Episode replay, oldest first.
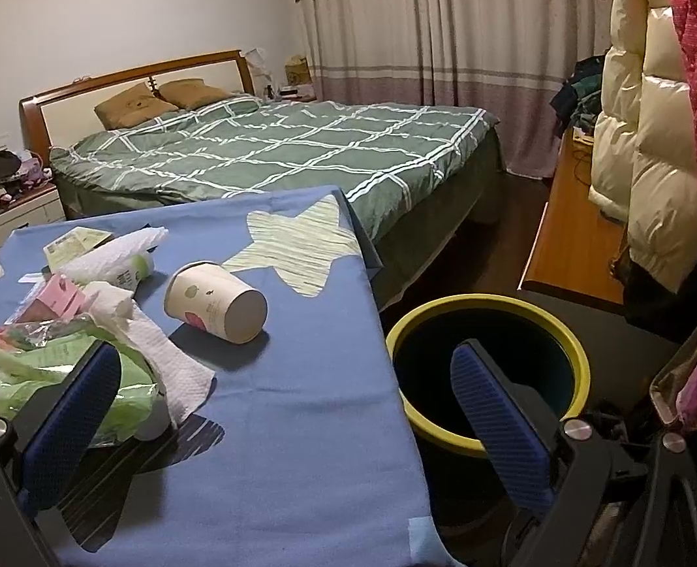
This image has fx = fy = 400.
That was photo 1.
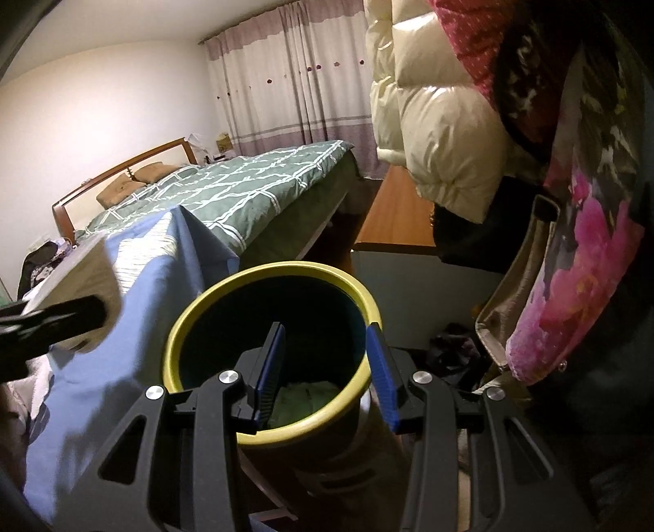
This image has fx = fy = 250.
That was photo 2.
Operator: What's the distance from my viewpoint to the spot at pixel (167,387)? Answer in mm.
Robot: 183 mm.
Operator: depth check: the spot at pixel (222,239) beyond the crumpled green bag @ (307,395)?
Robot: Yep.
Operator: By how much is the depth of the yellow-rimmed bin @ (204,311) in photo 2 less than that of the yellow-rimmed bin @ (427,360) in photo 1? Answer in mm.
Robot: 206 mm.
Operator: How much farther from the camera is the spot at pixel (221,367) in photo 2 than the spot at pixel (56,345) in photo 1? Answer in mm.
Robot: 52 mm.
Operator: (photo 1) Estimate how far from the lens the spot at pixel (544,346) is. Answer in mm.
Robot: 448 mm.
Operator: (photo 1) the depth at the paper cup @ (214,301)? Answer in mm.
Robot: 345 mm.
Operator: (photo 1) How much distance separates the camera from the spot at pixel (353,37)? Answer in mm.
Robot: 2975 mm.
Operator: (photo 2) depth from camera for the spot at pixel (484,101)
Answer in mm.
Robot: 140 mm.
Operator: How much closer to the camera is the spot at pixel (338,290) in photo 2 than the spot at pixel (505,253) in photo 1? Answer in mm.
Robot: 1699 mm.
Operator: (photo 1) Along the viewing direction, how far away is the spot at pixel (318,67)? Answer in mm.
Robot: 3275 mm.
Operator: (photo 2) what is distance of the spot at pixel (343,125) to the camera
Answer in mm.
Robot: 2535 mm.
